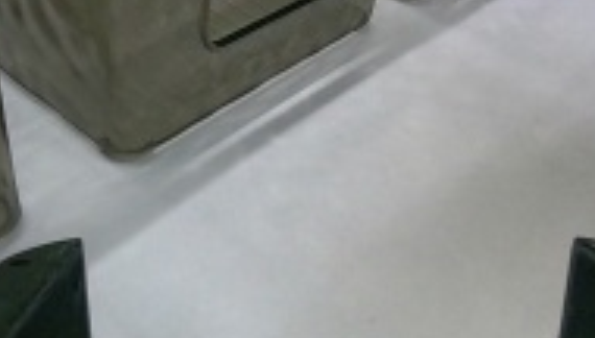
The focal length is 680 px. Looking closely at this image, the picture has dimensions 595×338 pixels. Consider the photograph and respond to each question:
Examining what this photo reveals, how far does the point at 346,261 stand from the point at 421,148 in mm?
67

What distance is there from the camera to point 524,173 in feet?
0.849

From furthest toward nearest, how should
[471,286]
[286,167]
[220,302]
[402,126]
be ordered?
[402,126]
[286,167]
[471,286]
[220,302]

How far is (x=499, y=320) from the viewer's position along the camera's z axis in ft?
0.674

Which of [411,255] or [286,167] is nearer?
[411,255]

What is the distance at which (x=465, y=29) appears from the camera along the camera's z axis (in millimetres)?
331

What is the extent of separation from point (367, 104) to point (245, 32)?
6.2 centimetres

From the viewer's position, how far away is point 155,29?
0.201 metres

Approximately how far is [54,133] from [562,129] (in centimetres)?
19.8

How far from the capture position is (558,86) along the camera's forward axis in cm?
30.8

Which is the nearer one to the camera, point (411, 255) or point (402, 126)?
point (411, 255)

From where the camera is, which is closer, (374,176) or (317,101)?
(374,176)

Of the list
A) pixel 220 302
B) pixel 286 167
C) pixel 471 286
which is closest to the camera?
pixel 220 302

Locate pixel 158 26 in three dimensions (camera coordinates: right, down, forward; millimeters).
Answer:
(-41, -41, 202)

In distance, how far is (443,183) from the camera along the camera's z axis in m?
0.247

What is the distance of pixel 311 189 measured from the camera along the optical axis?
234 millimetres

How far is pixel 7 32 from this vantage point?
0.231 metres

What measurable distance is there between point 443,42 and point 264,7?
8.3cm

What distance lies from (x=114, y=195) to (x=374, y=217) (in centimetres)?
8.6

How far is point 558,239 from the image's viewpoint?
0.236m

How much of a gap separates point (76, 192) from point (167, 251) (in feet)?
0.122

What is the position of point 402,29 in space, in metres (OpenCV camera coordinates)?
(0.047, -0.063, 0.321)

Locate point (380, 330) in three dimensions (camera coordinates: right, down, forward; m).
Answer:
(0.024, 0.047, 0.195)
